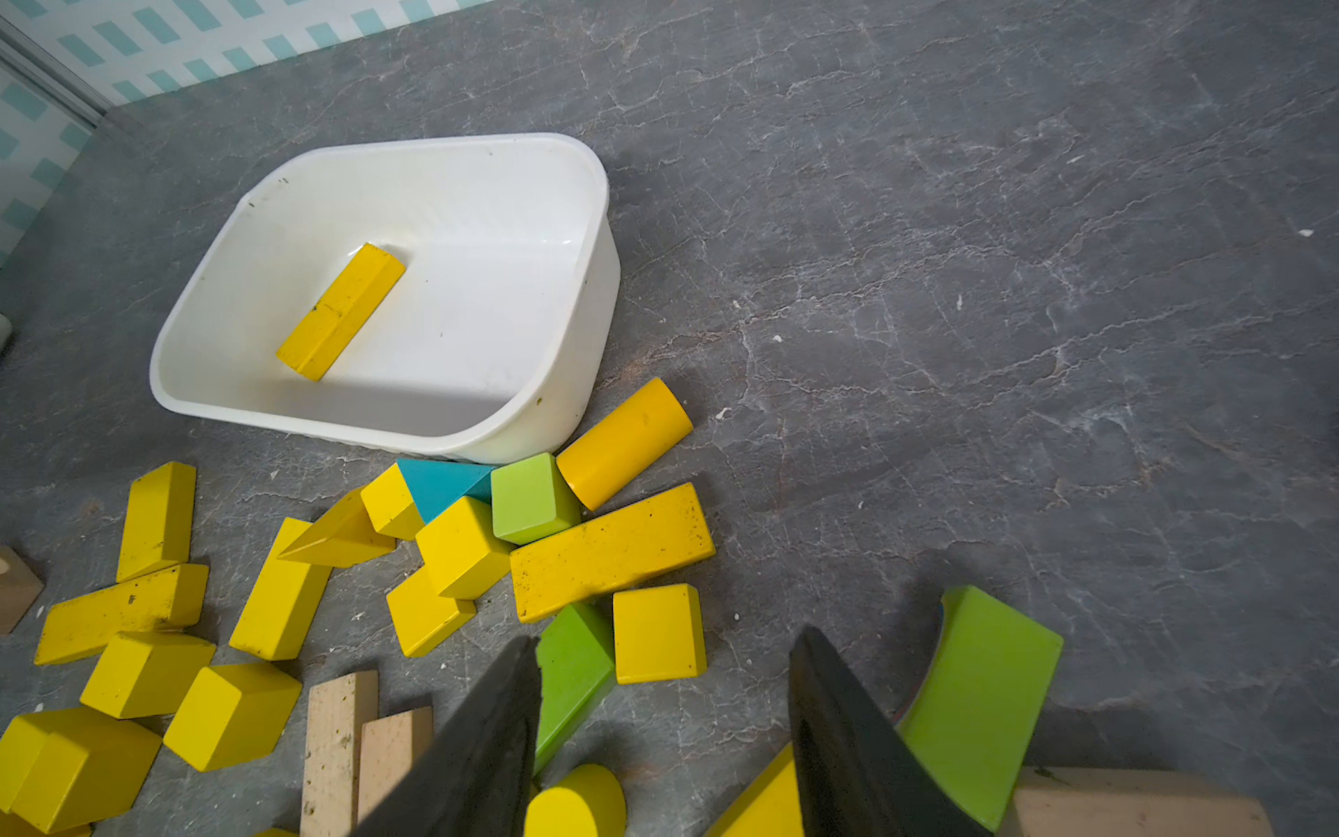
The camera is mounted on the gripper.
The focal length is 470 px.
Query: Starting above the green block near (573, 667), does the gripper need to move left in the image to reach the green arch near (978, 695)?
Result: No
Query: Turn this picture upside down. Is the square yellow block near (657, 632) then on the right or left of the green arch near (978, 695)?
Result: Right
